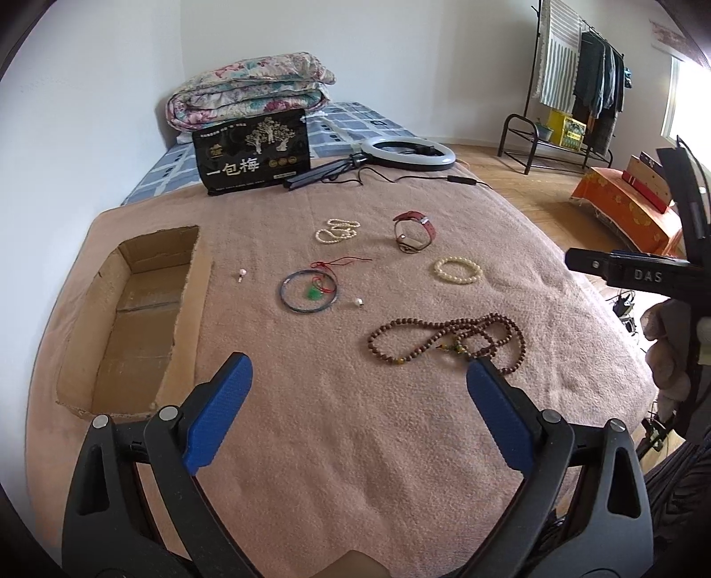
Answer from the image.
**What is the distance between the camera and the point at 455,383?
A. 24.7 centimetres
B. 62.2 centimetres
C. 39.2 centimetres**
A

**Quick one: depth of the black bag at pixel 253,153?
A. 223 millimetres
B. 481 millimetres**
B

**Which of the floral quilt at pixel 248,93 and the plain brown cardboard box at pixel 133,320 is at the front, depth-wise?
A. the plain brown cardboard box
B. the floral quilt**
A

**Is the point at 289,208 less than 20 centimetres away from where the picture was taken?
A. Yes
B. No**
B

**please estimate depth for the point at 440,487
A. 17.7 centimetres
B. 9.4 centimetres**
A

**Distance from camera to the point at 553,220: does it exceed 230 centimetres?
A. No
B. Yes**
A

